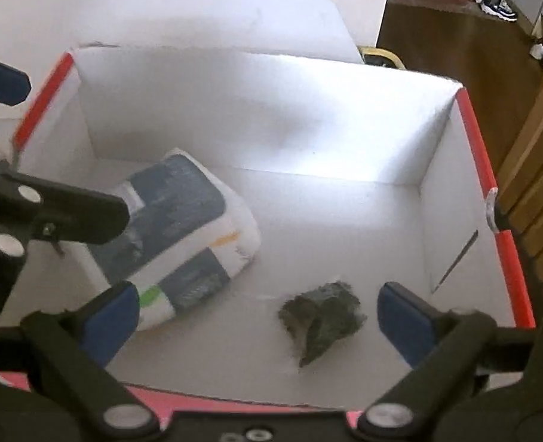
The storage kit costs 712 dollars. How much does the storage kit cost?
712 dollars
Next, the distance between the spot at (224, 250) and the spot at (252, 392). Use cm.
8.9cm
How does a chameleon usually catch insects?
It shoots out its long, sticky tongue to grab them.
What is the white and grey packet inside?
A white box with red edges
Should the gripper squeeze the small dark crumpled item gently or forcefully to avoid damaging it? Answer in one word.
Gently
how far apart the spot at (448, 1) and the spot at (251, 200)
Use cm.
238.4cm
Report the depth value at the small dark green crumpled packet at (324, 314). Use cm.
25.2cm
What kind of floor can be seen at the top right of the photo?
It is a brown wooden floor.
Say how far the box at (330, 224) is from the small dark green crumpled packet at (324, 314). Use cm.
8.5cm
